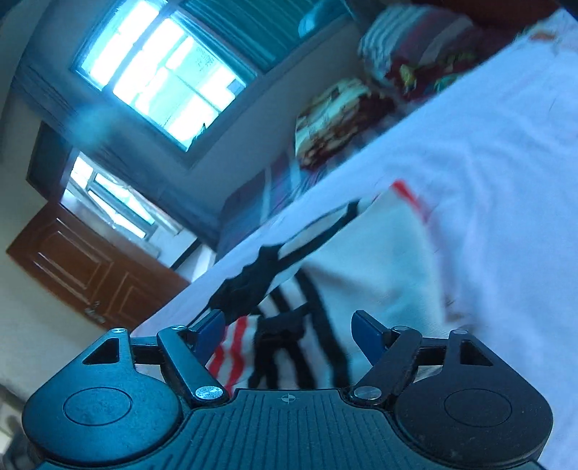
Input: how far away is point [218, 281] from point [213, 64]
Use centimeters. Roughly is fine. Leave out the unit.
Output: 171
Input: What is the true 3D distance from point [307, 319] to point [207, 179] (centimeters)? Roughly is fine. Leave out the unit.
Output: 177
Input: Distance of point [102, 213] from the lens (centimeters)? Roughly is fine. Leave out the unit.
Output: 297
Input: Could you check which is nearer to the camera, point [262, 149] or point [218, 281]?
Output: point [218, 281]
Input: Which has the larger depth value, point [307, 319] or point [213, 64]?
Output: point [213, 64]
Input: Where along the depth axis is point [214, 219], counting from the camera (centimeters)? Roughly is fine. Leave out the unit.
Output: 192
